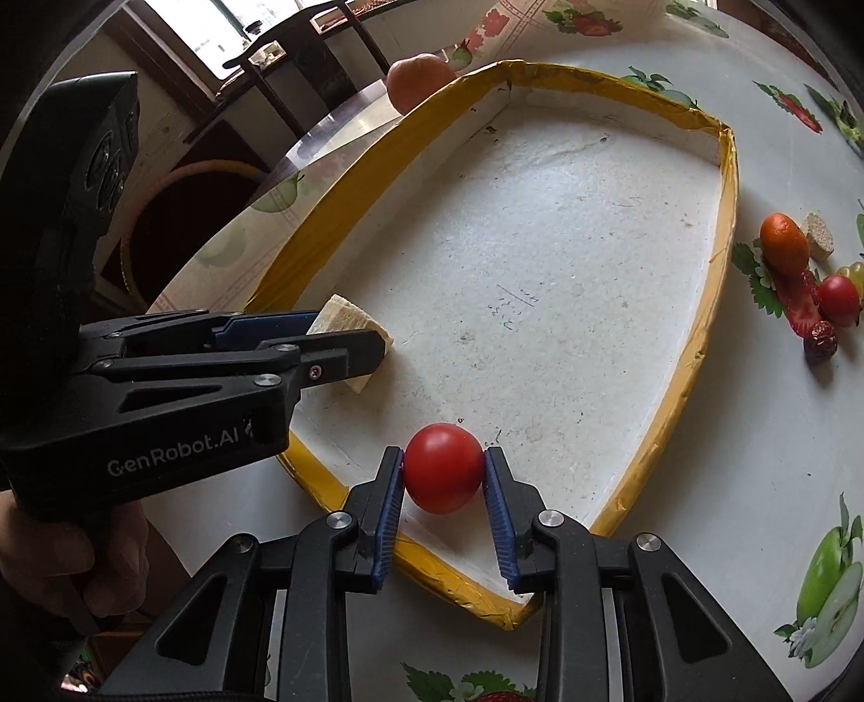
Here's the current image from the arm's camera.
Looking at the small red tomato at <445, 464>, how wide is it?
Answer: 28 millimeters or so.
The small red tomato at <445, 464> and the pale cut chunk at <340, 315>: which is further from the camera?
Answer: It would be the pale cut chunk.
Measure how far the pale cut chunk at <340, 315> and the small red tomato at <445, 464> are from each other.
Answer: Best guess: 77 millimeters.
